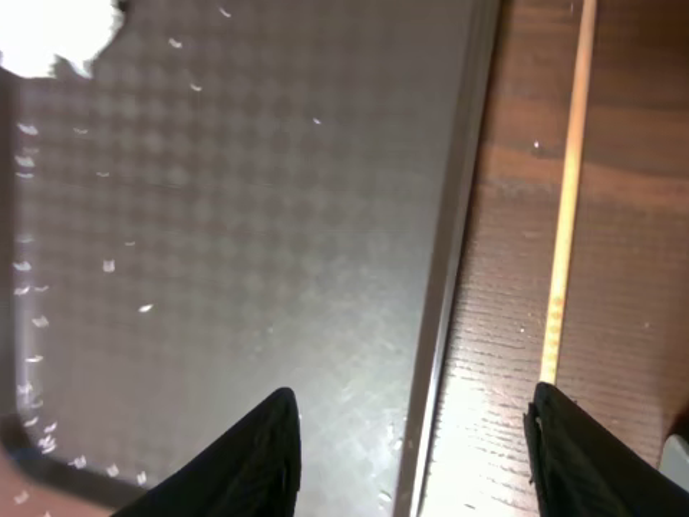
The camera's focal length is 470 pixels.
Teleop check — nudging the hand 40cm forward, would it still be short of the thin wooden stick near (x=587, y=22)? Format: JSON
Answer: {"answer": false}
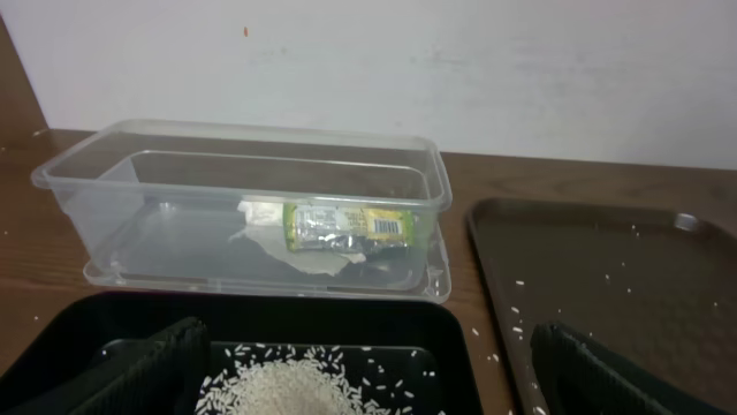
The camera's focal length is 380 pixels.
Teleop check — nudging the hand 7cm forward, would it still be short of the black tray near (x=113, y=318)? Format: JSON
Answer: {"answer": true}
